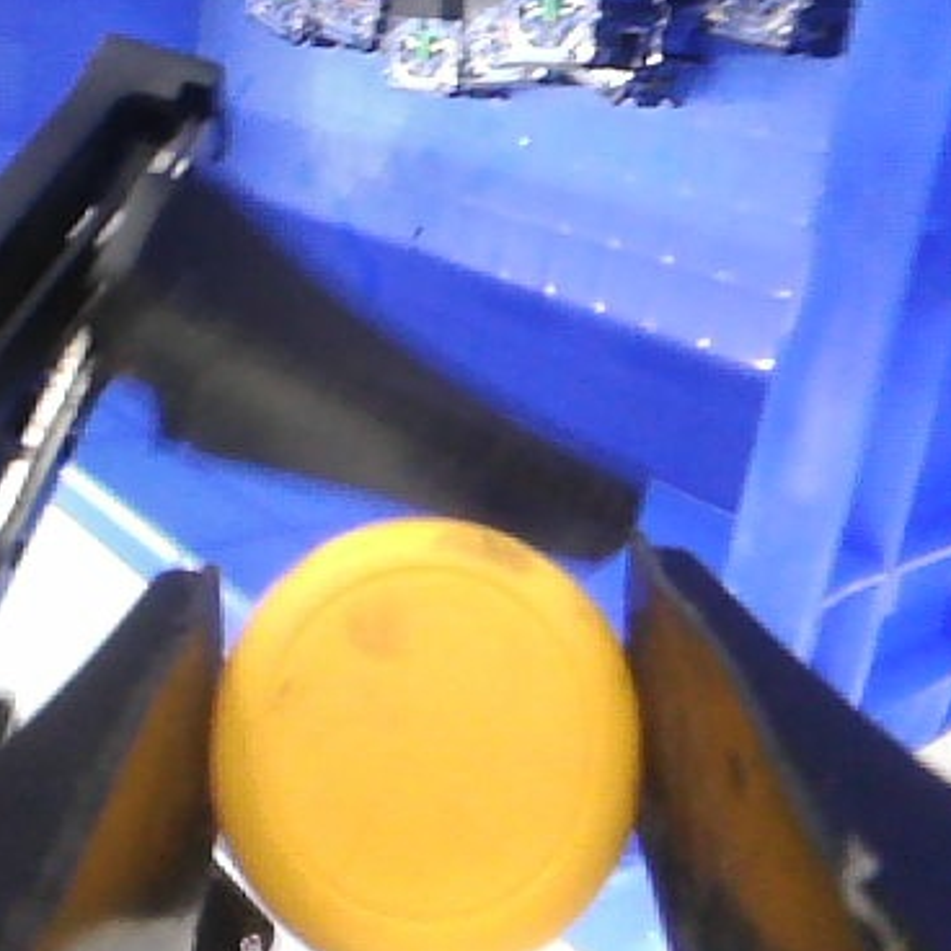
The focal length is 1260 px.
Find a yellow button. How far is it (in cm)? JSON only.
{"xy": [427, 730], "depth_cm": 9.5}
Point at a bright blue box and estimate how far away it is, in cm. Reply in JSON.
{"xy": [926, 365], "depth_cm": 17.0}
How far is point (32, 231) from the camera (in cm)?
15.5
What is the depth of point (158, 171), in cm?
15.6
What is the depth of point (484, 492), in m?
0.158
